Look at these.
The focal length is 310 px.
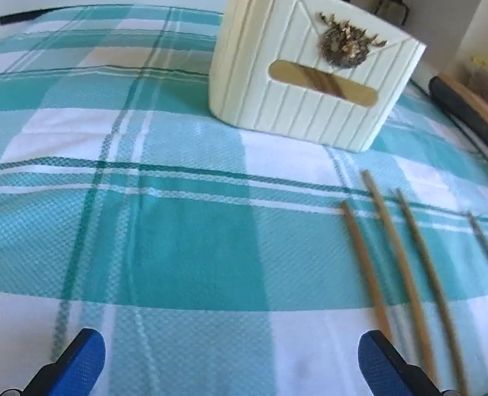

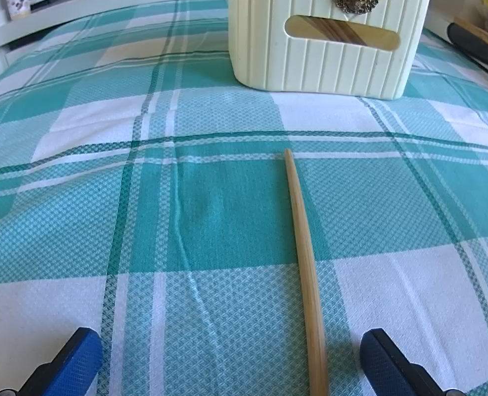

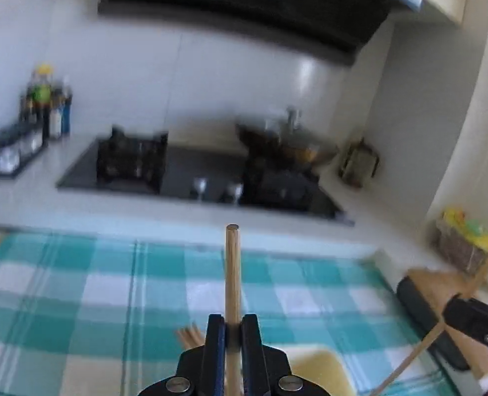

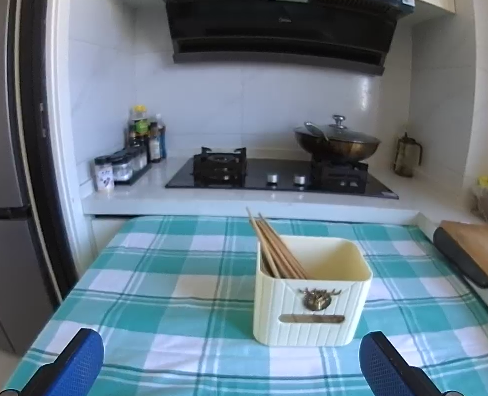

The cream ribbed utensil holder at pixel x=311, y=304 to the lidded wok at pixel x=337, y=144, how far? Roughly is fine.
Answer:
Close to 27 inches.
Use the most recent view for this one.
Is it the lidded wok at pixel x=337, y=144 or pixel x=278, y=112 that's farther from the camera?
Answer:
Pixel x=278, y=112 is the farther one.
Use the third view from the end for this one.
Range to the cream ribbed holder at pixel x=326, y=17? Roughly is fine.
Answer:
It's roughly 8 inches from the lens.
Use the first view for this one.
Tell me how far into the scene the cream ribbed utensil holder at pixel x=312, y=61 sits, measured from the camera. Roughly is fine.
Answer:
Looks like 8 inches.
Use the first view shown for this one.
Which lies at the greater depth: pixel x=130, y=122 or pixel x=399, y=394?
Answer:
My answer is pixel x=130, y=122.
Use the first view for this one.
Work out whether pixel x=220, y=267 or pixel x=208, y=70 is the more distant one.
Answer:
Pixel x=208, y=70 is deeper.
